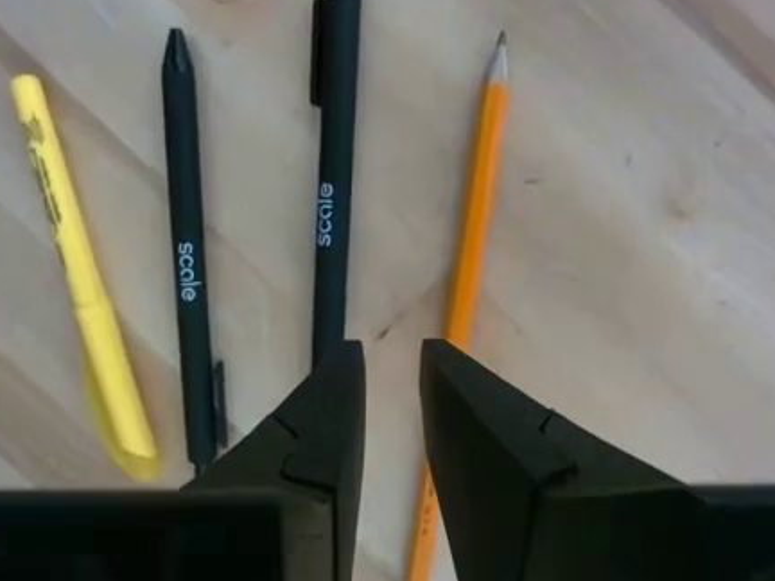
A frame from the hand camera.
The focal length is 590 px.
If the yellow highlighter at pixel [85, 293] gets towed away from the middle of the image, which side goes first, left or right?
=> left
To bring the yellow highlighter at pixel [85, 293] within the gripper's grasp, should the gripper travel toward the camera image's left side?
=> yes
